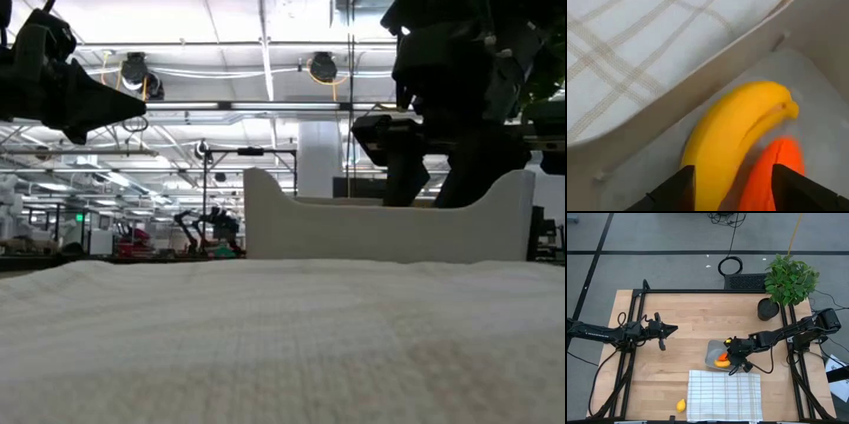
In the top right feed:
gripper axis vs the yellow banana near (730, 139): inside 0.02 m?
yes

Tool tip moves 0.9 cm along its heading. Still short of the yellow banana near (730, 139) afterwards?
yes

